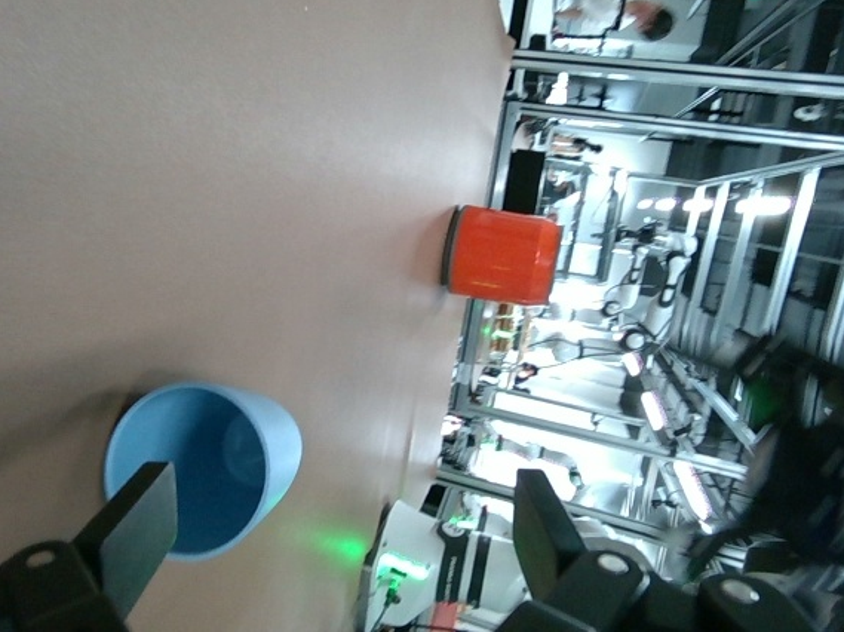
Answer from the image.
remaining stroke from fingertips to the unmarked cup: 18.3 cm
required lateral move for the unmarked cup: Left
